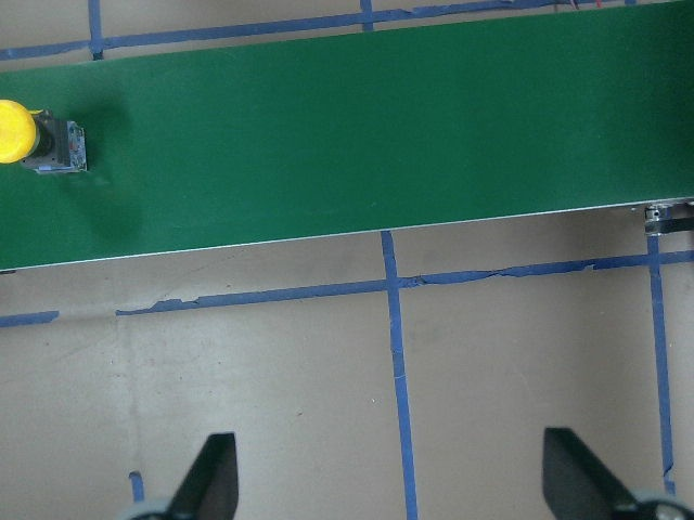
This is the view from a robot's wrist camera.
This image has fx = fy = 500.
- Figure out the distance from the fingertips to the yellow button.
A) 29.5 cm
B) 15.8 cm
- A) 29.5 cm
